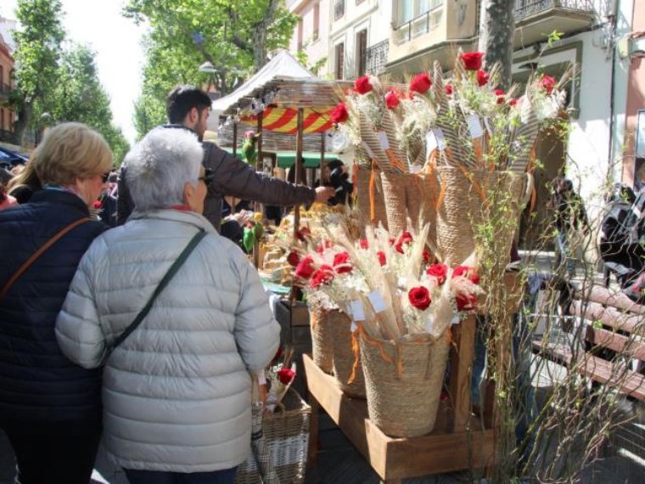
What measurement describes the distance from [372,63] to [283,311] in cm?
1572

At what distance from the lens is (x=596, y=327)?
180 cm

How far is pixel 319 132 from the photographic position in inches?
284

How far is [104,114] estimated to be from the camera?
47.8 meters

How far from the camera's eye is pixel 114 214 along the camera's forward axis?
6.59 meters

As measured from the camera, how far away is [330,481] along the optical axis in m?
3.06

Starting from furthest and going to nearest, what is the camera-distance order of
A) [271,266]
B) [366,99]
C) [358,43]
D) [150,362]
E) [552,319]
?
[358,43]
[271,266]
[366,99]
[552,319]
[150,362]

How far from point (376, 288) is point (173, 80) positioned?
996 inches

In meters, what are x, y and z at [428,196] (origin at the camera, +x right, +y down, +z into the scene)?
(0.42, -0.18, 2.39)

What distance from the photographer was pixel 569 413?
207 centimetres

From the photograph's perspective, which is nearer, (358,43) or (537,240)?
(537,240)

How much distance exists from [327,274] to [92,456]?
1018 mm

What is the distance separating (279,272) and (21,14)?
3213cm

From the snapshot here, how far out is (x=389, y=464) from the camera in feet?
6.90

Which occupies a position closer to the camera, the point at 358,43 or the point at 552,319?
the point at 552,319

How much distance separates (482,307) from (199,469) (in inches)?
41.9

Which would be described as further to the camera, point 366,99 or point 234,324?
point 366,99

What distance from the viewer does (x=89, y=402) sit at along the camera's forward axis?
1.94m

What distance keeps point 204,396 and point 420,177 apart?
4.06ft

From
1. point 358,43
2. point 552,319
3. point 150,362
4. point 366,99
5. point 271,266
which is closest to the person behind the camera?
point 150,362

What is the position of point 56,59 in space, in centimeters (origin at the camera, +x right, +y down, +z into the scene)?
(-1407, -967, 3194)

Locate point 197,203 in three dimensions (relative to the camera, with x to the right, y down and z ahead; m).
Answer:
(-0.38, -0.12, 1.82)

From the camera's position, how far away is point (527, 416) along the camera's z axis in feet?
7.50
